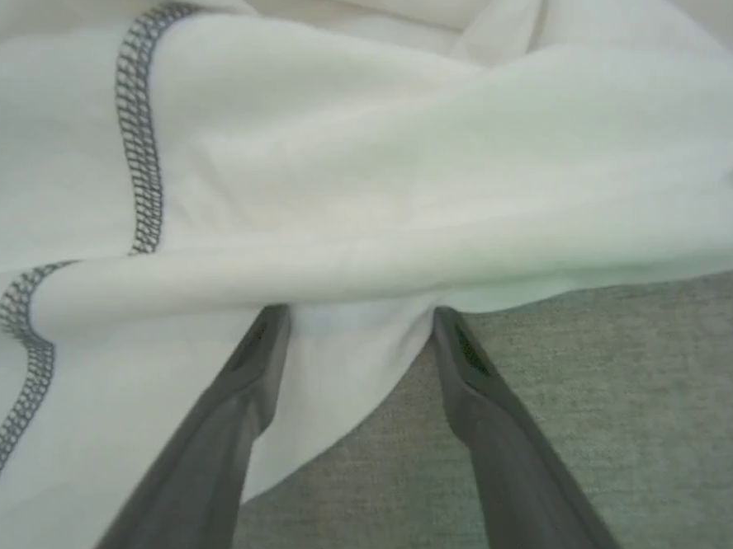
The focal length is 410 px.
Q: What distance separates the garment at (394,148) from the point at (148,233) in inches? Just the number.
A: 2.6
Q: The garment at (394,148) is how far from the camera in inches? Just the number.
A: 3.8
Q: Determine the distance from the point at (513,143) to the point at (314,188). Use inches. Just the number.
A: 1.9
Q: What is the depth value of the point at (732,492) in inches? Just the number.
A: 3.5
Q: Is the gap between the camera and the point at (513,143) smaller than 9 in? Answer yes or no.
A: Yes
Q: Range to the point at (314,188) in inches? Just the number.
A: 3.9
